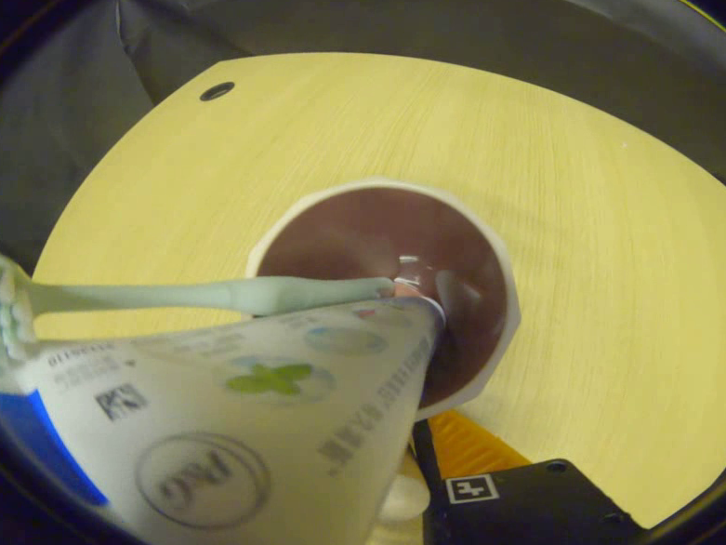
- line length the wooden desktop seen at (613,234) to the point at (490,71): 27.0 cm.
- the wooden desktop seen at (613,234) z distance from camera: 17.1 cm.
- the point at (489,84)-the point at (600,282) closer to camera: The point at (600,282).
